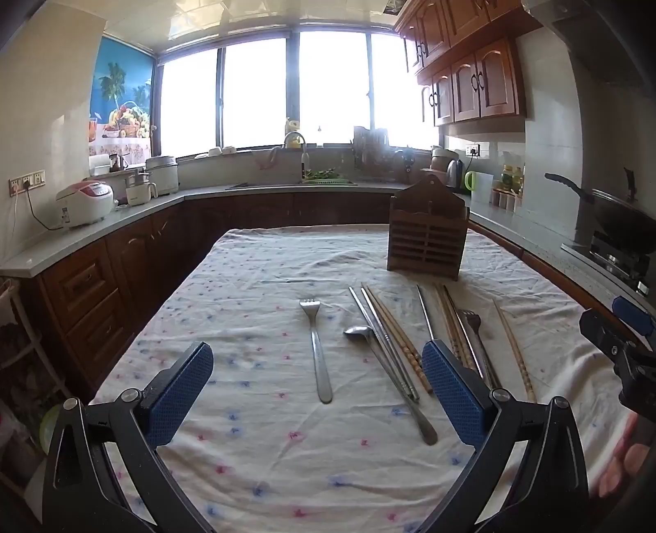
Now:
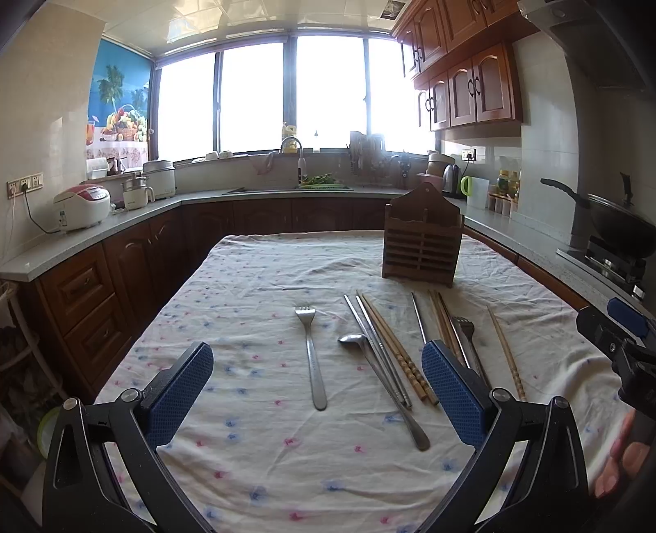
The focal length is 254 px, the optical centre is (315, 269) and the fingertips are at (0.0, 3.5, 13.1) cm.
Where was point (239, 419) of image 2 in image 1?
[241, 412]
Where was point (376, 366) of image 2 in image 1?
[383, 358]
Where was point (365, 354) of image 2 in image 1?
[371, 346]
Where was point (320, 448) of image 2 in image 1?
[324, 442]
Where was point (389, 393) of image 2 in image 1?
[395, 386]
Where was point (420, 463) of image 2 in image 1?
[428, 457]
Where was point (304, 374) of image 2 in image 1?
[308, 367]
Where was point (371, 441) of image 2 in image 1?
[377, 435]
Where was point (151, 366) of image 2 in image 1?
[153, 360]
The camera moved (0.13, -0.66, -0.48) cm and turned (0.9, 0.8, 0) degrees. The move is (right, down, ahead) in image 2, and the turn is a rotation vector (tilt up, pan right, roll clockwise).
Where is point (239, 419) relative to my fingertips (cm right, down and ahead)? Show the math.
Same point in image 1: (241, 412)
Lens distortion: too large to triangulate
Estimated depth ≈ 19.5 cm
Right of the camera ≈ -6.9 cm
Down from the camera ≈ 13.7 cm
From the fingertips = (right, down, depth) − fingertips = (-6.9, 13.7, 19.5) − (0.0, 3.5, 13.1) = (-6.9, 10.2, 6.4) cm
Would the fingertips close on that exact spot? no
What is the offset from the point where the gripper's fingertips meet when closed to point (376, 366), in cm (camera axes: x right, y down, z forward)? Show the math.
Same point in image 1: (383, 358)
Lens distortion: small
Corrected for the turn = (383, 358) rotated by (-0.9, -0.8, 0) degrees = (380, 362)
Shift in x = 380 − 376 = 4 px, too small to triangulate
Estimated depth ≈ 26.0 cm
Right of the camera ≈ 6.8 cm
Down from the camera ≈ 10.8 cm
From the fingertips = (right, down, depth) − fingertips = (6.8, 10.8, 26.0) − (0.0, 3.5, 13.1) = (6.8, 7.3, 12.9) cm
Would the fingertips close on that exact spot? no
